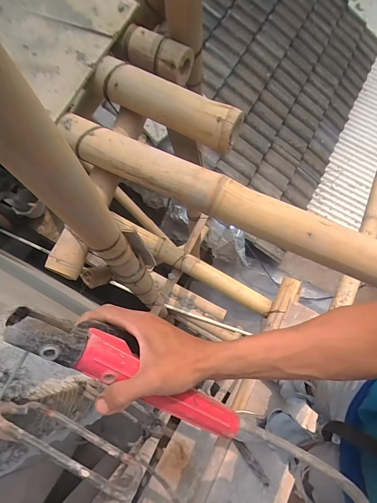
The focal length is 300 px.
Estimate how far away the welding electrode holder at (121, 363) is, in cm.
31.0
